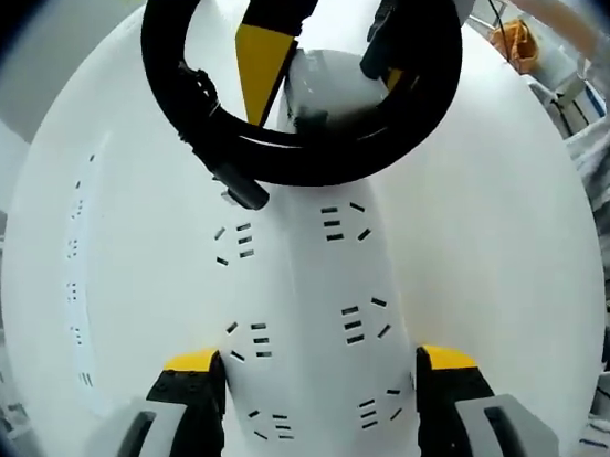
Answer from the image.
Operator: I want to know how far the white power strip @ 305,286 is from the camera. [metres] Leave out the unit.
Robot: 0.095
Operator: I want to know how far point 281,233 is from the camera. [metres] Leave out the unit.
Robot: 0.101
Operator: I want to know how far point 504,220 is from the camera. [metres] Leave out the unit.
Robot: 0.132
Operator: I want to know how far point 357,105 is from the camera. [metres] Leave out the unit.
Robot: 0.074
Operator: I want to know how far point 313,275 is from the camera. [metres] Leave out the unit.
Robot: 0.097
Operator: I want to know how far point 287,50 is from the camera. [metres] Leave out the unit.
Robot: 0.066
